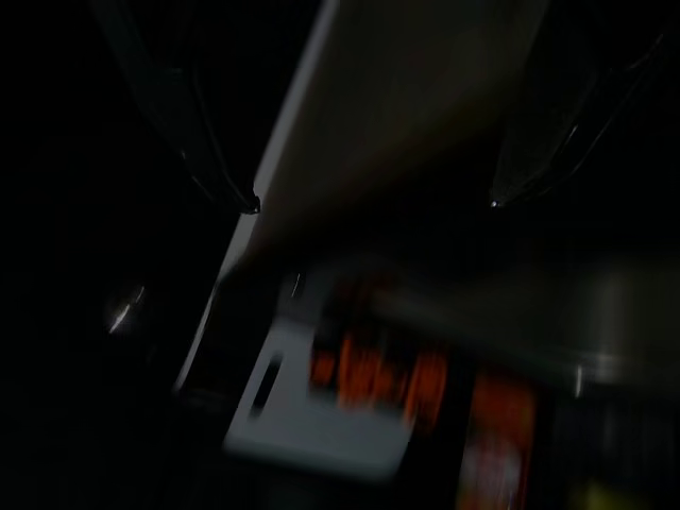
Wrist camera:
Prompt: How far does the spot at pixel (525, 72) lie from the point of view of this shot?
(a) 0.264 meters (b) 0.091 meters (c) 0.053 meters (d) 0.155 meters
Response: (b) 0.091 meters

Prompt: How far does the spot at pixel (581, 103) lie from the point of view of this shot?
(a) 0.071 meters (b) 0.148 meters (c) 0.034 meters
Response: (a) 0.071 meters

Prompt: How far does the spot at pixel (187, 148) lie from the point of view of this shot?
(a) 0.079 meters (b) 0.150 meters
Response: (a) 0.079 meters

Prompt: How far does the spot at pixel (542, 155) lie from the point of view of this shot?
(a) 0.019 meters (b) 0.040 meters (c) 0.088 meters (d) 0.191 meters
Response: (c) 0.088 meters

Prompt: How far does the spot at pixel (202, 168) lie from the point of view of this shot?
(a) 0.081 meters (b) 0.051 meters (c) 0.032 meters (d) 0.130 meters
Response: (a) 0.081 meters

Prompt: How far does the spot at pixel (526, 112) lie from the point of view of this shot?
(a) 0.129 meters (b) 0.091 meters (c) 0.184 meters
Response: (b) 0.091 meters

